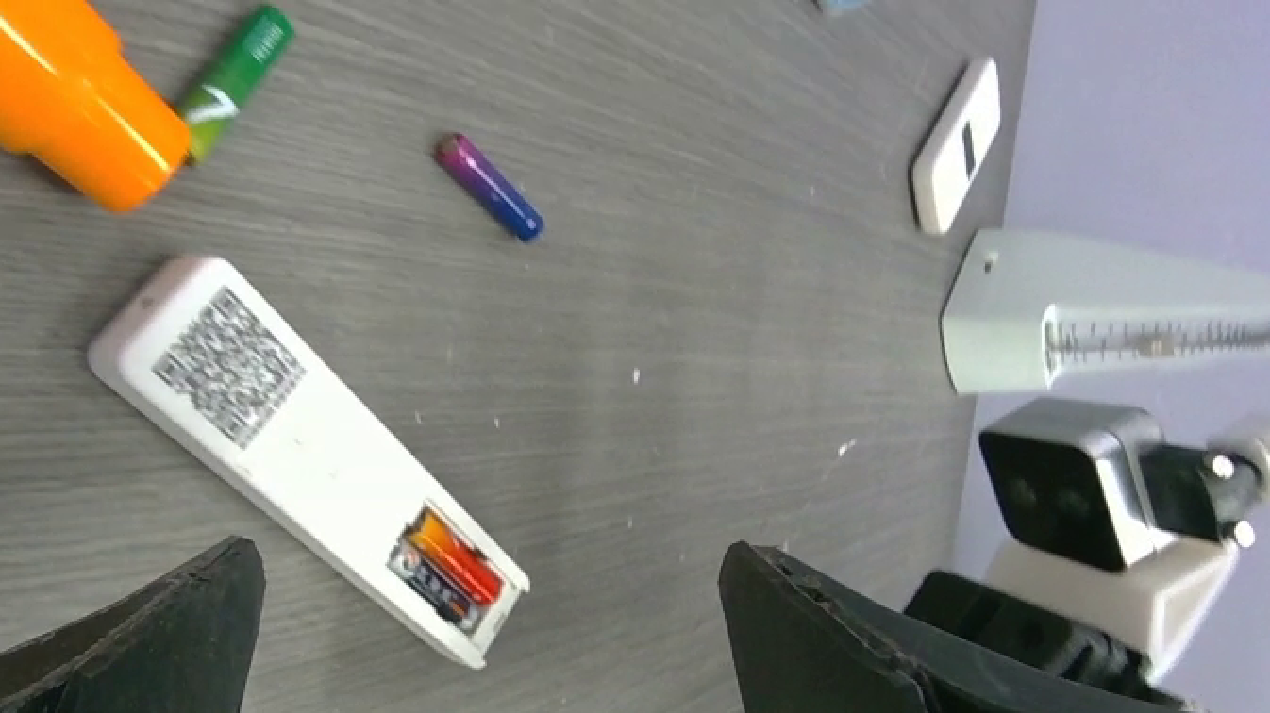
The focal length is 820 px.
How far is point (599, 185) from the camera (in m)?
0.300
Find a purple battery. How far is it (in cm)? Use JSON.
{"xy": [472, 170], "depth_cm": 24.4}
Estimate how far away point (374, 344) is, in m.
0.238
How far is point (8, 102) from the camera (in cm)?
14.4
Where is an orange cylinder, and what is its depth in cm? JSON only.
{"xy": [17, 61], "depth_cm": 14.0}
